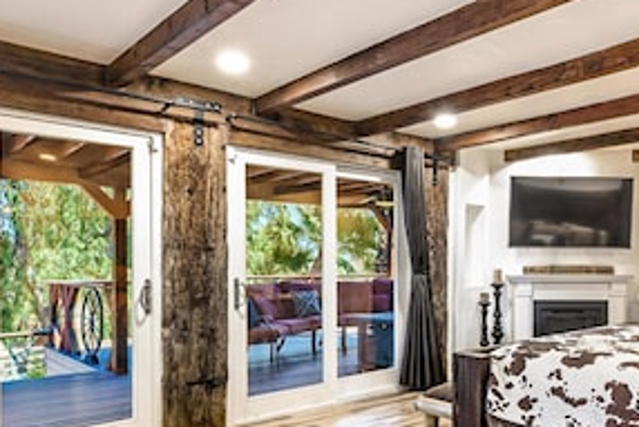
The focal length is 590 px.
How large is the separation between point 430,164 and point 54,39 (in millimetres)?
3266

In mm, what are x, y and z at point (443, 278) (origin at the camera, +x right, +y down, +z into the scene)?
(1255, 650, 5659)

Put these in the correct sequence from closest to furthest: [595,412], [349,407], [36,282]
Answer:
[595,412]
[36,282]
[349,407]

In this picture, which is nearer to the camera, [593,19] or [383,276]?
[593,19]

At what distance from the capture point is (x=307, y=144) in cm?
495

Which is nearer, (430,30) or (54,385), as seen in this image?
(430,30)

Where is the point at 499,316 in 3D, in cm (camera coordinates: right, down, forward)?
(193, 109, 592)

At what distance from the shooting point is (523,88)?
3901 mm

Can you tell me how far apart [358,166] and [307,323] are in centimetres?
144

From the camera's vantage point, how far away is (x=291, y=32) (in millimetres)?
3367

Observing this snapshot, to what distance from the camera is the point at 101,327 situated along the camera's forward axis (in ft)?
14.2

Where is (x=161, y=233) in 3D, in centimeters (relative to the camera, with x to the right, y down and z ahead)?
(-101, 16, 422)

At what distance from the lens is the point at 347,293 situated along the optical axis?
528 cm

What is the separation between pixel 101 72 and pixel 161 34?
97 cm

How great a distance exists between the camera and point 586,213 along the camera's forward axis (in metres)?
5.92

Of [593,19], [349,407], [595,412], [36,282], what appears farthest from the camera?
[349,407]

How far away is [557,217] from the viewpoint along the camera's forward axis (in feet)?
19.5

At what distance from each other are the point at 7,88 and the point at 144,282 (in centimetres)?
136

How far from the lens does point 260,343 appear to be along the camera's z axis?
4875 millimetres

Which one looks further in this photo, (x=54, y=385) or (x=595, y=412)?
(x=54, y=385)

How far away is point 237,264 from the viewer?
14.9 ft

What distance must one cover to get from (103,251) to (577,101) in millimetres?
3604

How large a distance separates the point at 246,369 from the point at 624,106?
3496 millimetres
